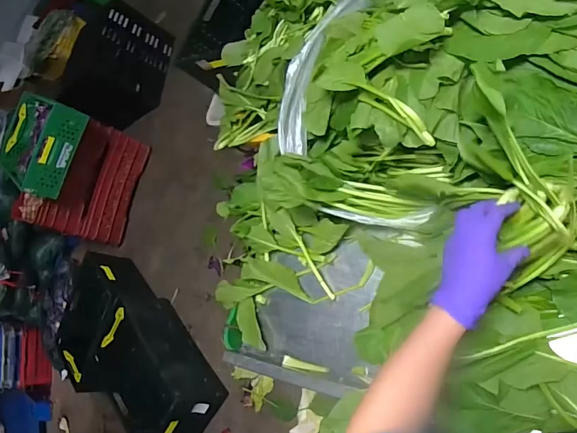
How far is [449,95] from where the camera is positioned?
1.623ft

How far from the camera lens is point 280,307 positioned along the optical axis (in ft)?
2.347

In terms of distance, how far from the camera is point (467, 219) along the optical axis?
0.429 metres

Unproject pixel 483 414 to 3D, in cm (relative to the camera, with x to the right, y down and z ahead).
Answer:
(22.3, 23.2, 44.0)

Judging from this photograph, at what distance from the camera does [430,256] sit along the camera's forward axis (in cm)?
52.5

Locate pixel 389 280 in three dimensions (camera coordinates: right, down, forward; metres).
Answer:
(0.134, 0.085, 0.566)

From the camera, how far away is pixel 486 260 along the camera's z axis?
39.9cm

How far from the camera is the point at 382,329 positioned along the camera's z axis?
59.1 centimetres

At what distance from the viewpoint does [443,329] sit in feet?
1.280

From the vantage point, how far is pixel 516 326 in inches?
17.98

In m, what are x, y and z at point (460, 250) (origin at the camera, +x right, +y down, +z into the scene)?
(0.173, 0.032, 0.421)

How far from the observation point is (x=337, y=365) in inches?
24.69
